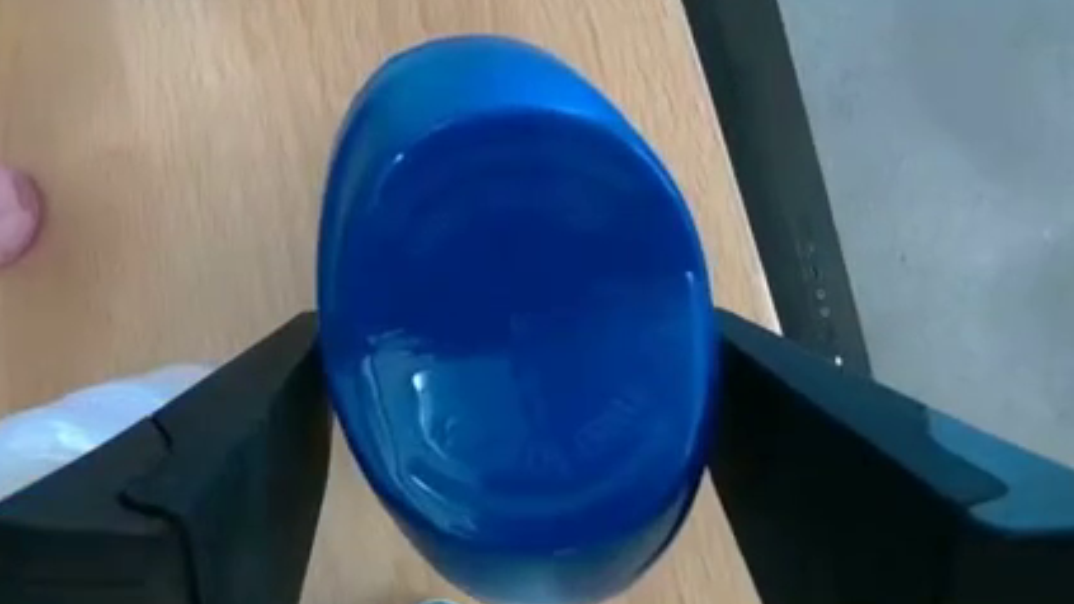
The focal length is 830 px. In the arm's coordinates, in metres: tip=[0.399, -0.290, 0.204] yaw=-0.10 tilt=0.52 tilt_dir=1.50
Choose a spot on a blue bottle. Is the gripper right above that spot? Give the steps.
Blue bottle: pixel (511, 348)
Going straight down, the gripper lands at: (525, 342)
Offset right in the image ~ -0.004 m
Offset up in the image ~ 0.000 m
Image right, in the arm's axes = (cos(yaw), sin(yaw)) = (cos(-0.10), sin(-0.10)) = (0.995, -0.100)
Image up, in the arm's axes = (-sin(yaw), cos(yaw)) = (0.100, 0.995)
Move = offset right * image right + offset up * image up = -0.004 * (0.995, -0.100) + 0.000 * (0.100, 0.995) = (-0.004, 0.000) m
Target = tip + move = (0.399, -0.290) + (-0.004, 0.000) = (0.395, -0.290) m
Distance to move = sqrt((-0.004)**2 + 0.000**2) = 0.004 m
Lined up (within 0.02 m)? 0.004 < 0.02, so yes
